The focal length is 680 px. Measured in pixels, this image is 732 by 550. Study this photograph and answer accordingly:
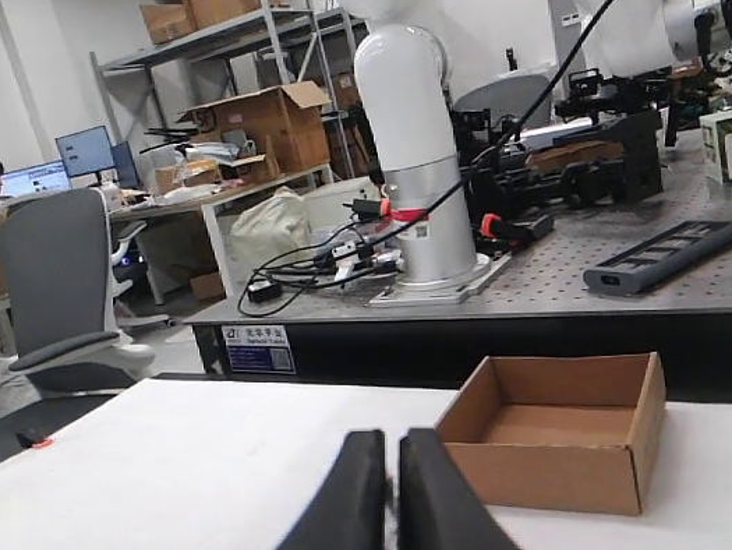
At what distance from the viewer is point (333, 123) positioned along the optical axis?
317.6 cm

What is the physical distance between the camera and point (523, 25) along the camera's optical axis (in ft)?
12.32

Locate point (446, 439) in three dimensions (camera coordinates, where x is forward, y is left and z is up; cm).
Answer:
(51.7, -6.1, -12.4)

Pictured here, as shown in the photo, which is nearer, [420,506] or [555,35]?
[420,506]

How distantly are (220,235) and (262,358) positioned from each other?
180.0 cm

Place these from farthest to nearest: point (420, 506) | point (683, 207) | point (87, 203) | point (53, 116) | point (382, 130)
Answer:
point (53, 116)
point (87, 203)
point (683, 207)
point (382, 130)
point (420, 506)

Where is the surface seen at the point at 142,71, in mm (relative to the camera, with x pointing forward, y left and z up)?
(3847, 1231, 1123)

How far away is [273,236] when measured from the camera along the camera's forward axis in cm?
231.6

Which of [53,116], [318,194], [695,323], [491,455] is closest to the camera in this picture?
[491,455]

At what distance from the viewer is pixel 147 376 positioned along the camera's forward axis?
4.857ft

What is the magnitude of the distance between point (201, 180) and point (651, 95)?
1915 mm

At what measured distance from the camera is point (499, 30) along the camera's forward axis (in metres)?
3.82

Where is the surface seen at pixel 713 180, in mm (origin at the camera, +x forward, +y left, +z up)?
(1015, -524, 142)

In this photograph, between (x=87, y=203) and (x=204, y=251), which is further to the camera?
(x=204, y=251)

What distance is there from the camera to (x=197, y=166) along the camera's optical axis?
261.9 centimetres

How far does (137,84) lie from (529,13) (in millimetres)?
2183

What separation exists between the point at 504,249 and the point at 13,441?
1.11 m

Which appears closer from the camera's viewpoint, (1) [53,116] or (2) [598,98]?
(2) [598,98]

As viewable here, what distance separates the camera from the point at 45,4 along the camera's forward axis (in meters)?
3.49

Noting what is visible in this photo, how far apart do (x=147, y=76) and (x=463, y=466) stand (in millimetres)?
3811

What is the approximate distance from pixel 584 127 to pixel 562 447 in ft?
2.43

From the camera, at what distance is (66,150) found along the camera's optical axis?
10.637ft

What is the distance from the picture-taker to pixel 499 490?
1.564ft
